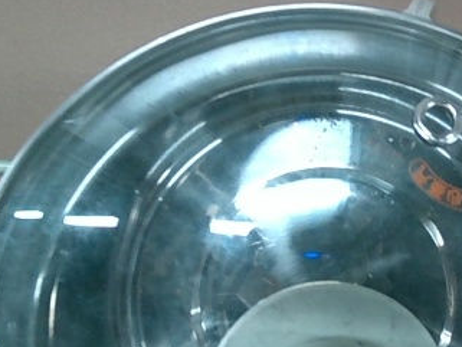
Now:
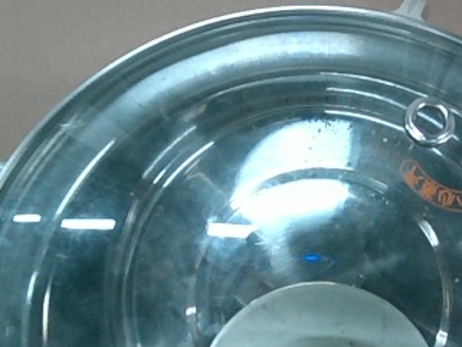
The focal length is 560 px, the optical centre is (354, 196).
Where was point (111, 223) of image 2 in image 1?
[115, 221]
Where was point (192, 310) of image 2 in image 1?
[197, 309]
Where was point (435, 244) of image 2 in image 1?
[440, 243]
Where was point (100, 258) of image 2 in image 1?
[106, 257]
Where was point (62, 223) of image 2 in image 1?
[67, 222]
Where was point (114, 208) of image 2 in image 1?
[121, 206]
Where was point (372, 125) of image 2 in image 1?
[378, 125]
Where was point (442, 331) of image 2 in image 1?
[446, 331]
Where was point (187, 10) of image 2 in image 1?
[193, 8]
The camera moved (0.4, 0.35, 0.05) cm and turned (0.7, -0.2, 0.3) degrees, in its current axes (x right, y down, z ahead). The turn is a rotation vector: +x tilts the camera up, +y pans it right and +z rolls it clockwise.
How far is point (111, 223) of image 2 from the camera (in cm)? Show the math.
Same point in image 1: (115, 221)
Lens distortion: small
Corrected for the turn = (115, 221) rotated by (-0.7, 0.2, -0.3) degrees = (117, 229)
Disparity in x = 117 - 111 = 6 px, too small to triangulate
Estimated depth ≈ 20.4 cm
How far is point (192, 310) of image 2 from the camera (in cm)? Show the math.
Same point in image 1: (197, 309)
Lens distortion: small
Corrected for the turn = (197, 309) rotated by (-0.7, 0.2, -0.3) degrees = (199, 317)
Disparity in x = 199 - 192 = 7 px, too small to triangulate
Estimated depth ≈ 21.0 cm
